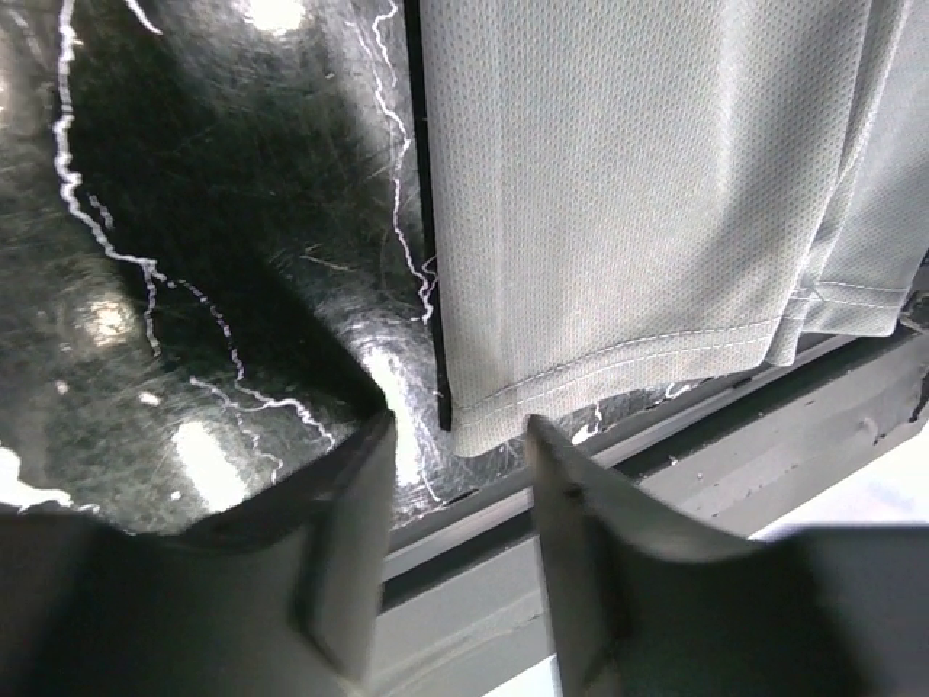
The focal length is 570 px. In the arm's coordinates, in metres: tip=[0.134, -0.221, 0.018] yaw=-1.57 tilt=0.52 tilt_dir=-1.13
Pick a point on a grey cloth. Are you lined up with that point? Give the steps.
Grey cloth: pixel (678, 185)
Where the gripper would land: (453, 418)
Gap right in the image ≈ 0.062 m
Gap up in the image ≈ 0.055 m
Image right, in the arm's axes = (cos(yaw), sin(yaw)) = (cos(-1.57), sin(-1.57)) = (0.001, -1.000)
Image up, in the arm's axes = (-sin(yaw), cos(yaw)) = (1.000, 0.001)
Move = gap right * image right + gap up * image up = 0.062 * (0.001, -1.000) + 0.055 * (1.000, 0.001) = (0.055, -0.062) m
Goal = tip + move = (0.134, -0.221) + (0.055, -0.062) = (0.189, -0.283) m
Distance to move = sqrt(0.055^2 + (-0.062)^2) = 0.083 m
Lined up (within 0.02 m)? 0.083 >= 0.02, so no
